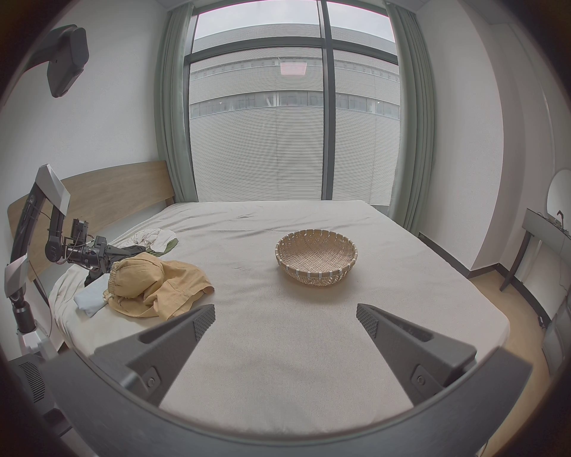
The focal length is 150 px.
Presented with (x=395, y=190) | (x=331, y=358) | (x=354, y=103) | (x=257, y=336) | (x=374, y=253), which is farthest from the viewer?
(x=395, y=190)

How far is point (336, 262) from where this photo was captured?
533 mm

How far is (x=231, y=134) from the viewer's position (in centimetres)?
132.5

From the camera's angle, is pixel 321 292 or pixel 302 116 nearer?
pixel 321 292

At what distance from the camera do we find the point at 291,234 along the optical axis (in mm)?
600

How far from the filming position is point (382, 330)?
0.214ft

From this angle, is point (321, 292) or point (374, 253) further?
point (374, 253)

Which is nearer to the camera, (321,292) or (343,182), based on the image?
(321,292)

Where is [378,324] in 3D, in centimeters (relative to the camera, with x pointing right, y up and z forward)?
(5.2, -5.3, 6.9)

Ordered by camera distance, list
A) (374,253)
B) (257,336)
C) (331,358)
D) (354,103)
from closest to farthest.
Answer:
(331,358), (257,336), (374,253), (354,103)

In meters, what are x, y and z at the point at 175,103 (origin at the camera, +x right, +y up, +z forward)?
(-1.031, 1.165, 0.994)

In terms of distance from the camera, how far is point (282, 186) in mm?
1520

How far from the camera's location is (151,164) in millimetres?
1086

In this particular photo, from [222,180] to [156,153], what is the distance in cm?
77.7

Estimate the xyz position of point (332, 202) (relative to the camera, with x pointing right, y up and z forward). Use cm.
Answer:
(42.9, 23.1, 133.7)

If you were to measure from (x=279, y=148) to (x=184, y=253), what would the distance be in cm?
123.8

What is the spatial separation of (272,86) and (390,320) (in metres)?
1.772

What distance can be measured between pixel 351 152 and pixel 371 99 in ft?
1.941

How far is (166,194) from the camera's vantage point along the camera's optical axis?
1296 mm

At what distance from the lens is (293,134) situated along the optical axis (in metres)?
1.334

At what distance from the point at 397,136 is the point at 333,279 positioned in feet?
5.383

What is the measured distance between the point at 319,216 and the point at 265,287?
688 mm

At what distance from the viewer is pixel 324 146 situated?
51.93 inches
